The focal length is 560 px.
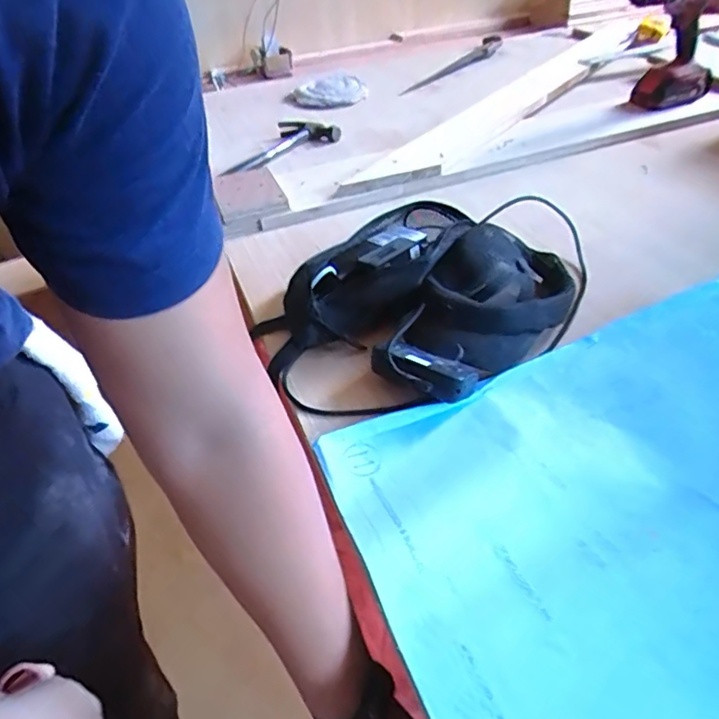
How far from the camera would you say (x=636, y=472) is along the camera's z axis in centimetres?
46.5

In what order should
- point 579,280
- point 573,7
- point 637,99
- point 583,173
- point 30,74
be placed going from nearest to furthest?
point 30,74
point 579,280
point 583,173
point 637,99
point 573,7

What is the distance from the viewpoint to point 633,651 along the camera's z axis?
14.22 inches

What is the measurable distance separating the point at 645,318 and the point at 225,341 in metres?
0.45

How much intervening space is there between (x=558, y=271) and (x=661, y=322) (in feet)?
0.49

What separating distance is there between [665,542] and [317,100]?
119.9 cm

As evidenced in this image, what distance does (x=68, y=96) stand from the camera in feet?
0.68

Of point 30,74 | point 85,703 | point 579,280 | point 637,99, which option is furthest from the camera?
point 637,99

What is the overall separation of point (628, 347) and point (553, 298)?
89mm

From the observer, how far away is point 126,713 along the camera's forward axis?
1.901ft

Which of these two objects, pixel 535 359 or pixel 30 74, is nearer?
pixel 30 74

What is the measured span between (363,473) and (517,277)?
10.92 inches

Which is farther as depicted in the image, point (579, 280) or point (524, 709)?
point (579, 280)

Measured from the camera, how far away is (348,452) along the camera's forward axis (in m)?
0.51

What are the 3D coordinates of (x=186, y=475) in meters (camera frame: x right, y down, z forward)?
(-0.109, 0.073, 0.355)

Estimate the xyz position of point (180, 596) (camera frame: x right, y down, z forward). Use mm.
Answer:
(-306, 406, 961)

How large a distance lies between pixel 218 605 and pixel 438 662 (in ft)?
2.25

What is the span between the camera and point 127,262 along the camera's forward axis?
0.27 meters

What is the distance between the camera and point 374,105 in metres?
1.42

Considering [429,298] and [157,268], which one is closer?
[157,268]

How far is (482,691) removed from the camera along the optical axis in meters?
0.36

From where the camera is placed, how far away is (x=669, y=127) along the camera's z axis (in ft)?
3.10

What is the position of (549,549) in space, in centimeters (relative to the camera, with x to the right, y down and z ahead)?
(14.4, 14.4, 42.5)
